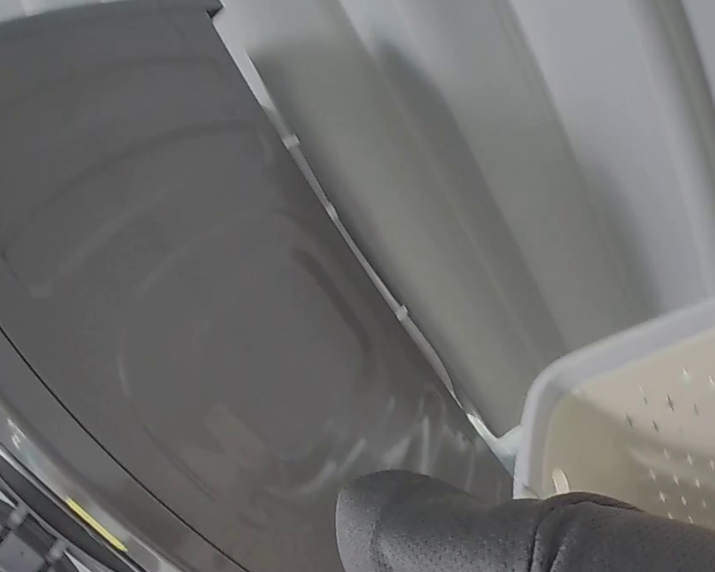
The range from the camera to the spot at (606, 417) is 32.2 centimetres.
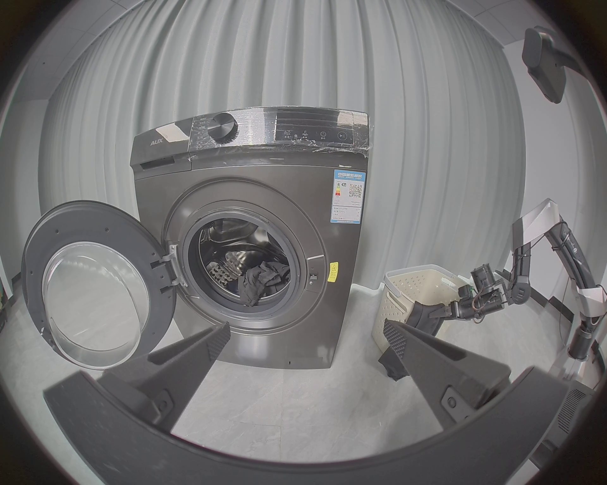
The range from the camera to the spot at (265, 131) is 27.5 centimetres.
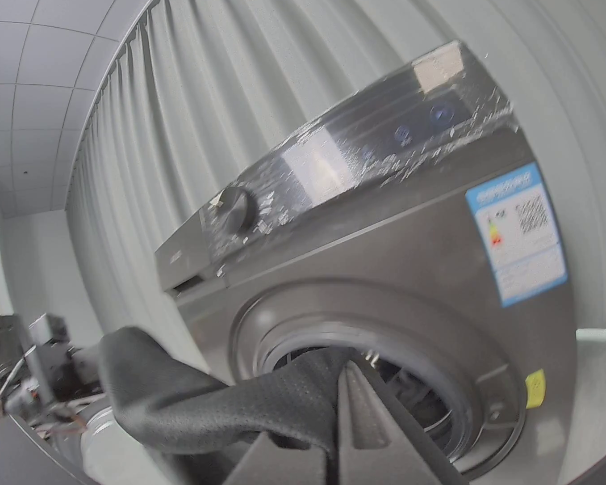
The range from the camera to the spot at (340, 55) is 65.9 centimetres.
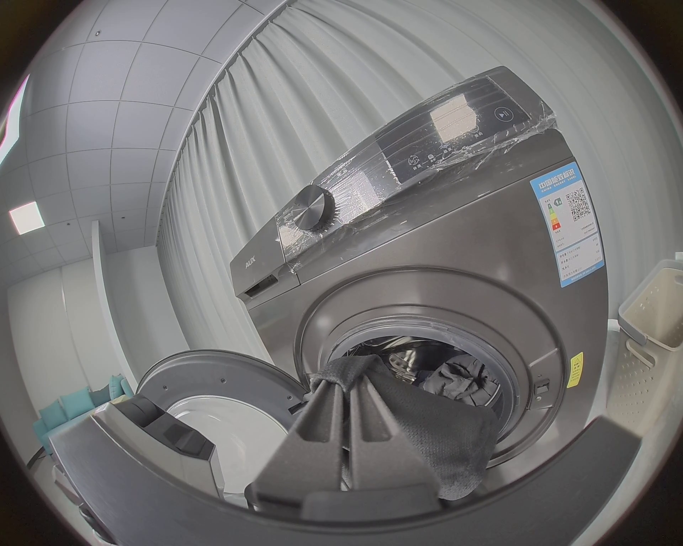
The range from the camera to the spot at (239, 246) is 114.4 centimetres.
